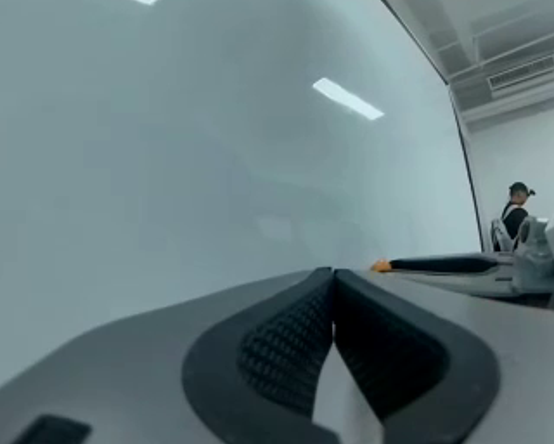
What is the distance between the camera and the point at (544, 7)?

1.223 metres or so.

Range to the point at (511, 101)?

I'd estimate 2.273 metres.

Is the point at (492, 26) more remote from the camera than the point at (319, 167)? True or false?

true

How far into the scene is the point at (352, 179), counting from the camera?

0.225 metres from the camera.

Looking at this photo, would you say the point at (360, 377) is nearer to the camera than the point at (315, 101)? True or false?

true

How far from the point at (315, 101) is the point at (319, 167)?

It's about 0.058 metres.

